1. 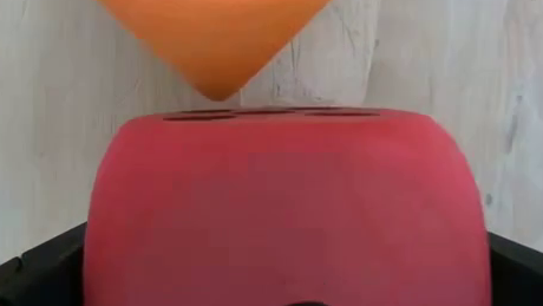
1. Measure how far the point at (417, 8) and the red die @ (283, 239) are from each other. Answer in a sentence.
The actual distance between the point at (417, 8) and the red die @ (283, 239) is close to 0.106 m.
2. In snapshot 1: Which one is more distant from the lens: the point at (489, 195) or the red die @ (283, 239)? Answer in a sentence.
From the camera's viewpoint, the farther of the point at (489, 195) and the red die @ (283, 239) is the point at (489, 195).
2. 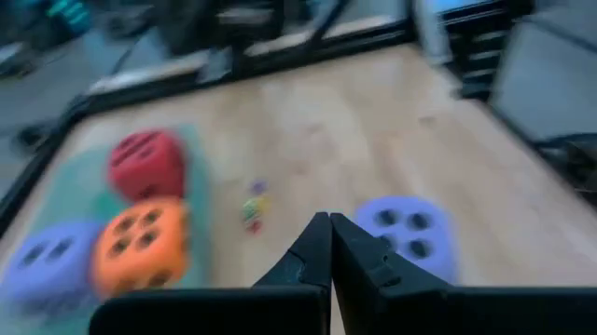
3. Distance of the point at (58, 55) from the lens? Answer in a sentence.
The point at (58, 55) lies at roughly 3.241 m from the camera.
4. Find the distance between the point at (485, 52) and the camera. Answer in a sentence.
The image puts the point at (485, 52) at a depth of 0.648 m.
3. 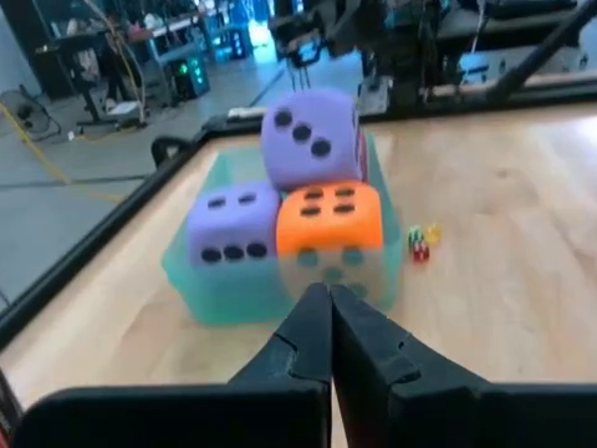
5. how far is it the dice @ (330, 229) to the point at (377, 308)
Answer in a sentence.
From the dice @ (330, 229) to the point at (377, 308) it is 0.079 m.
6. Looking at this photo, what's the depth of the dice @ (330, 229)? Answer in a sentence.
In camera coordinates, the dice @ (330, 229) has a depth of 0.288 m.
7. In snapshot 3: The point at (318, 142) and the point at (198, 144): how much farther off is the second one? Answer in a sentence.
From the camera, the point at (198, 144) is more distant than the point at (318, 142) by 0.380 m.
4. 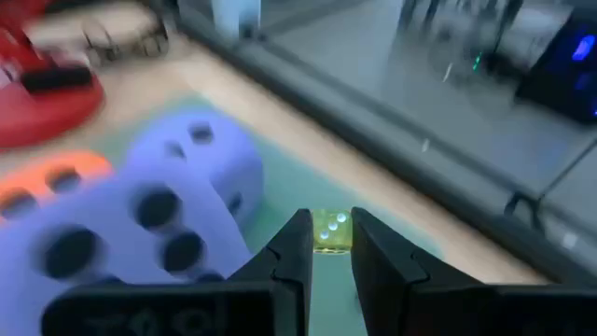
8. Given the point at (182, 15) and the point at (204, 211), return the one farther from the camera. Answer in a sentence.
Measured from the camera, the farther of the point at (182, 15) and the point at (204, 211) is the point at (182, 15).
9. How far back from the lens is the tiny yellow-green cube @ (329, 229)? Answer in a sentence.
The tiny yellow-green cube @ (329, 229) lies at roughly 0.101 m from the camera.
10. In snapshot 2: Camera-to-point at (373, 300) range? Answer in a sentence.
The distance between the lens and the point at (373, 300) is 0.060 m.
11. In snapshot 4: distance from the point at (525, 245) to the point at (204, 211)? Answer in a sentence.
The vector from the point at (525, 245) to the point at (204, 211) has a length of 0.293 m.
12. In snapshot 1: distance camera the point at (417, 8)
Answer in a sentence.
Relative to the camera, the point at (417, 8) sits at a depth of 0.136 m.
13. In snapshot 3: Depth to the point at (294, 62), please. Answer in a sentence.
The camera is separated from the point at (294, 62) by 0.488 m.
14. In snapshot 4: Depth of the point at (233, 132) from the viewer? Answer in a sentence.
The point at (233, 132) sits 0.234 m from the camera.
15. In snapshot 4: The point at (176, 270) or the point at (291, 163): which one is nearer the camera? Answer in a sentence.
Depth-wise, of the point at (176, 270) and the point at (291, 163), the nearer is the point at (176, 270).
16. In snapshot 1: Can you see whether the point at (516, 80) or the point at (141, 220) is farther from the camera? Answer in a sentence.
Of the point at (516, 80) and the point at (141, 220), the one with the larger depth is the point at (516, 80).
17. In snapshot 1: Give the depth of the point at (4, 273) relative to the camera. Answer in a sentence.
The distance between the lens and the point at (4, 273) is 0.062 m.
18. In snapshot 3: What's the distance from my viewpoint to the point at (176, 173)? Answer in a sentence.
Along the camera's viewing axis, the point at (176, 173) is 0.637 m out.
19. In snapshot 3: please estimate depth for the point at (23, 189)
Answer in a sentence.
The point at (23, 189) appears at a camera distance of 3.109 m.
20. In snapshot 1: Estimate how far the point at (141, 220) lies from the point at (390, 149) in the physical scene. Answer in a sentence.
A straight line from the point at (390, 149) to the point at (141, 220) would be 0.045 m long.
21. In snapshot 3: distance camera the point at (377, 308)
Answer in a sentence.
The point at (377, 308) sits 0.317 m from the camera.
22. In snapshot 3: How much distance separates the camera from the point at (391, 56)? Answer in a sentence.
The z-distance from the camera to the point at (391, 56) is 0.654 m.
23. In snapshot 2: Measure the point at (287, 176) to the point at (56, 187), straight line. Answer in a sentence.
The point at (56, 187) lies at a distance from the point at (287, 176) of about 0.299 m.
